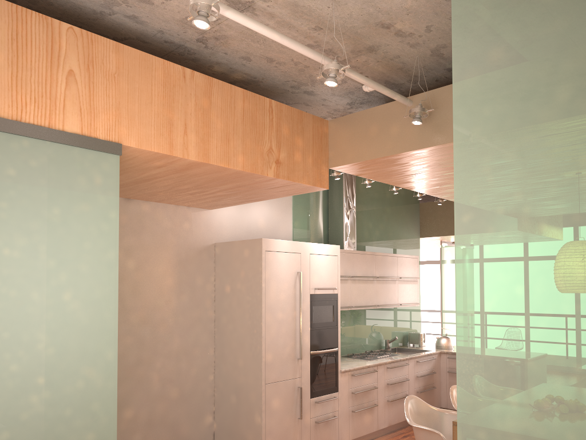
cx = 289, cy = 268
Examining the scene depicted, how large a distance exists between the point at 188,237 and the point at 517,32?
11.8 feet

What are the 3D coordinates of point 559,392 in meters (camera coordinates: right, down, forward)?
(1.05, 0.48, 1.97)

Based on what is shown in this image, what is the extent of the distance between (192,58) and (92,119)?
1080 millimetres

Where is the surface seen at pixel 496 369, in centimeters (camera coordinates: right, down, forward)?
(88, 42, 214)

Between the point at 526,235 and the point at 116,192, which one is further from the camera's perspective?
the point at 116,192

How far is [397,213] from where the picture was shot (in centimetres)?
783

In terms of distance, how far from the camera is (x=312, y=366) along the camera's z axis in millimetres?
5260

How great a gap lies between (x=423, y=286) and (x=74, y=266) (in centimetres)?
1146

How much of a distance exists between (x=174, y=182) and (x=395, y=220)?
15.2 feet

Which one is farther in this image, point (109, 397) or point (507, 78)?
point (109, 397)

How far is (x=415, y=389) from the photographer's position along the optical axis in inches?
265

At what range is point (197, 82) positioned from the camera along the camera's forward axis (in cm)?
323

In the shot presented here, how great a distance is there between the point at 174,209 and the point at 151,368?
1528 millimetres

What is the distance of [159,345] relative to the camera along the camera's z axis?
478 centimetres

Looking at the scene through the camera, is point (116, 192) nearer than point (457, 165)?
No

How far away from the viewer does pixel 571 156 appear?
6.43 feet

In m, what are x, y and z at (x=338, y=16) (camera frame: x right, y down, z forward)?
(0.29, -1.48, 2.96)

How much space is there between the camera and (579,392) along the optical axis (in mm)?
1921

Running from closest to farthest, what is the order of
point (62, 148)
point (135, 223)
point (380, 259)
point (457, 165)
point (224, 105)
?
point (457, 165)
point (62, 148)
point (224, 105)
point (135, 223)
point (380, 259)

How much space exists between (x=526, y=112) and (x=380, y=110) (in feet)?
6.11

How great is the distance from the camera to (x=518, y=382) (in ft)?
6.81

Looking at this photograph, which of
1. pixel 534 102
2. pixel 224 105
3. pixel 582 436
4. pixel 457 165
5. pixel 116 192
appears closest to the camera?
pixel 582 436

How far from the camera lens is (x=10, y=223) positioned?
2.42 meters
